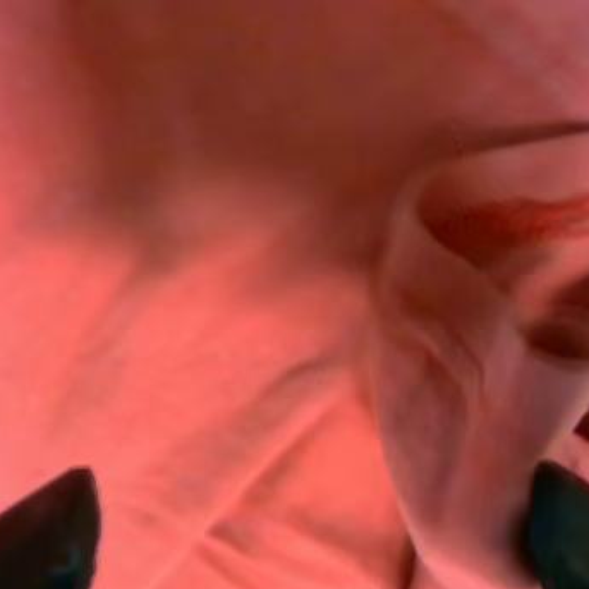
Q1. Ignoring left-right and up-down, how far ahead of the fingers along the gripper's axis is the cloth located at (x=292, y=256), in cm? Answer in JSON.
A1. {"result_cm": 5.3}

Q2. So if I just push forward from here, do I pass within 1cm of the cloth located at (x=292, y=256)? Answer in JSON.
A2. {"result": false}

